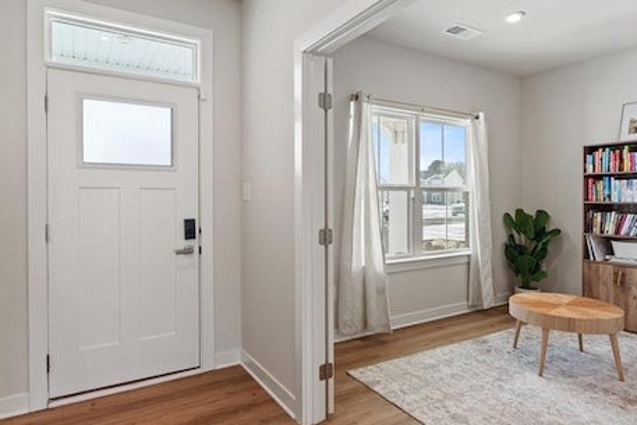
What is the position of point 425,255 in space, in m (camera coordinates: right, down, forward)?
(1.13, 0.44, 4.16)

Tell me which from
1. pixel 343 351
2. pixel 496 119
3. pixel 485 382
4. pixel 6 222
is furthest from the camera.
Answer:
pixel 496 119

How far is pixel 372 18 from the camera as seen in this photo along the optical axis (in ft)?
5.89

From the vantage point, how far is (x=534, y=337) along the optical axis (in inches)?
145

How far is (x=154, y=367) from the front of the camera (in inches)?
111

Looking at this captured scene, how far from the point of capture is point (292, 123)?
2.35 meters

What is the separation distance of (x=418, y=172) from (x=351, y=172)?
93cm

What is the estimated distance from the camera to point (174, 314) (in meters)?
2.87

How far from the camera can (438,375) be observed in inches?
114

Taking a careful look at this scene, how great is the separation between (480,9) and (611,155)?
2182 mm

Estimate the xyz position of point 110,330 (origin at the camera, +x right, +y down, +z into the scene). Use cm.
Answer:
(-140, 79, 267)

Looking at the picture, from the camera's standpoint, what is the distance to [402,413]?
2414 mm

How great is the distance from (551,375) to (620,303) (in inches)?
64.4

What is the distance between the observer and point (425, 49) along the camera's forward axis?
393 centimetres

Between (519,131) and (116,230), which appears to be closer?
(116,230)

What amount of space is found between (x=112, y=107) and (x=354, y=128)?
78.0 inches

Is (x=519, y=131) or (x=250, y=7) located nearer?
(x=250, y=7)

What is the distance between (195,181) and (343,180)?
4.43 feet

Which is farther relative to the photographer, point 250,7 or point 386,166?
point 386,166

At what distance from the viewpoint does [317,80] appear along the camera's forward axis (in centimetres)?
225

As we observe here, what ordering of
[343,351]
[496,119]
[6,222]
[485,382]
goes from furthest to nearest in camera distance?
[496,119]
[343,351]
[485,382]
[6,222]

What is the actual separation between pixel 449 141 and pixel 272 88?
8.27 ft

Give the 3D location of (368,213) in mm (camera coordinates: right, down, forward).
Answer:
(460, 3, 3581)
